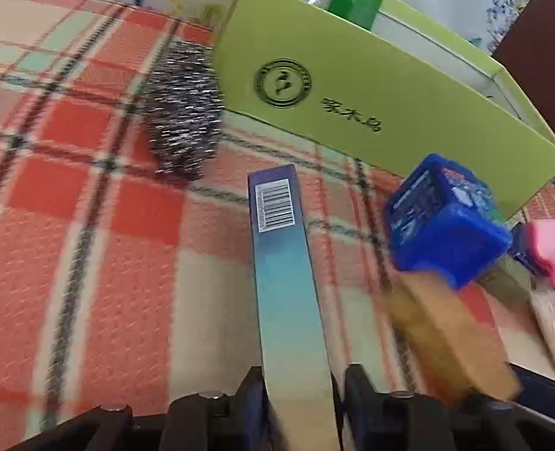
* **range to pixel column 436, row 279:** 22 cm
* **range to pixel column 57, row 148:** 20 cm
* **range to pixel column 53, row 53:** 25 cm
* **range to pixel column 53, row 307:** 15 cm
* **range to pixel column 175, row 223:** 20 cm
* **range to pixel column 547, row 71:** 43 cm
